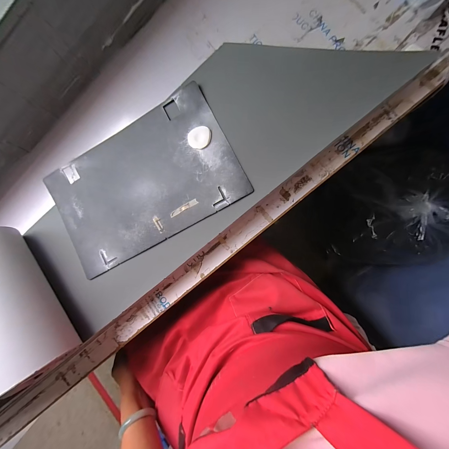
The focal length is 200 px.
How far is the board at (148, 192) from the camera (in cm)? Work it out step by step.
Opposite edges: (63, 224), (225, 135)
Actual size: about 34.2 cm
Size in pixels = sqrt((225 - 63)^2 + (224 - 135)^2) = 185 px
Depth = focal length * actual size / size in pixels = 200 * 34.2 / 185 = 37.0 cm
